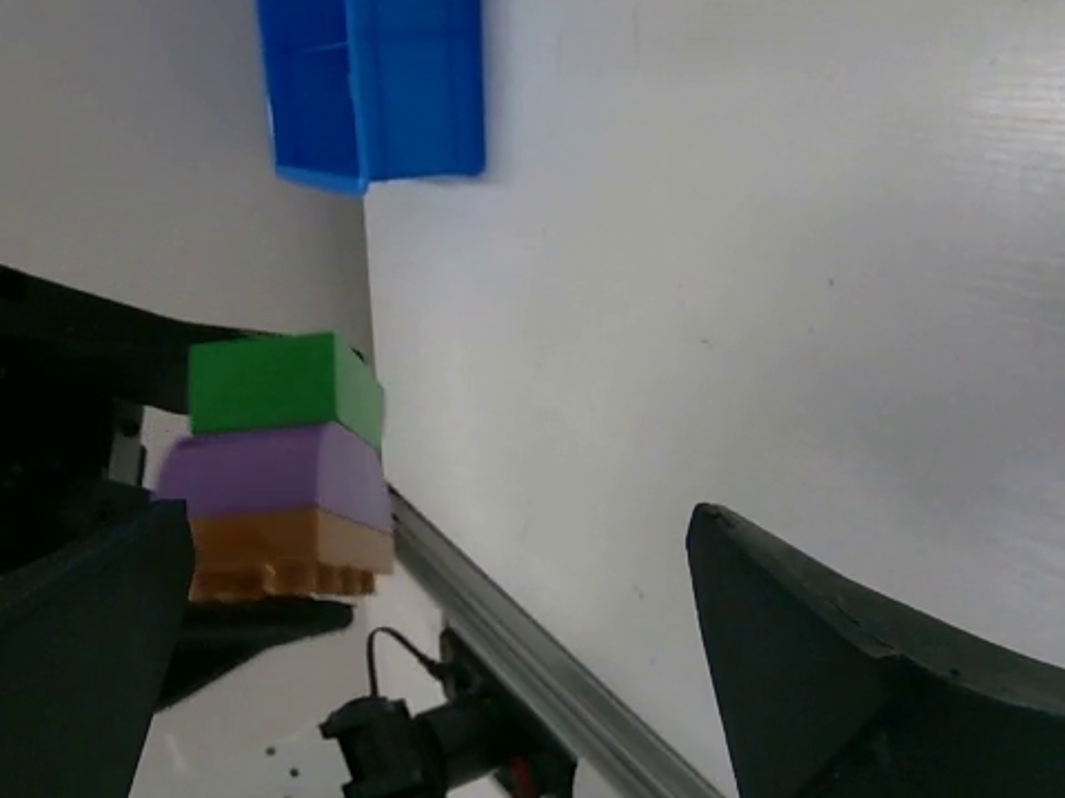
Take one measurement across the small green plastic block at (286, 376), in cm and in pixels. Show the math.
Real size ≈ 1.9 cm
Edge pixels: (283, 426), (290, 338)
Size in the image = √((290 - 283)² + (426 - 338)²) = 88 px
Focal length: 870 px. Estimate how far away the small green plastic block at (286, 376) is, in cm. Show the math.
Depth = focal length × real size / size in the image = 870 × 1.9 / 88 = 18.8 cm
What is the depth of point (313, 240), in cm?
79.9
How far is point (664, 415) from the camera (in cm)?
44.3
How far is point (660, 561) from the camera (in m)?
0.468
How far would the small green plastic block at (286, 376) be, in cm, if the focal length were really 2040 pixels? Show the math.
Depth = focal length × real size / size in the image = 2040 × 1.9 / 88 = 44.0 cm
